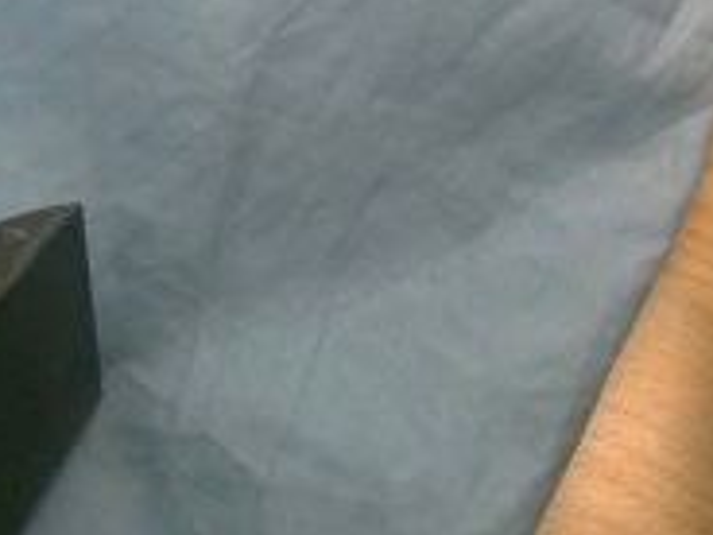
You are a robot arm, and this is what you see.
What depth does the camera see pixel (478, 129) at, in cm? It's roughly 11.1 cm from the lens.
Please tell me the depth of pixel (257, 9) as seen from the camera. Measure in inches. Somewhere near 4.6 in.
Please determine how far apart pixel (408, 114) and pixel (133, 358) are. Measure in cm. Approximately 4.7 cm.
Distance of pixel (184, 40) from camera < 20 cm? Yep.
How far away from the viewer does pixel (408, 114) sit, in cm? Approximately 11.1 cm.
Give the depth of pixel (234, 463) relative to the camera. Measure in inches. Looks like 3.5 in.
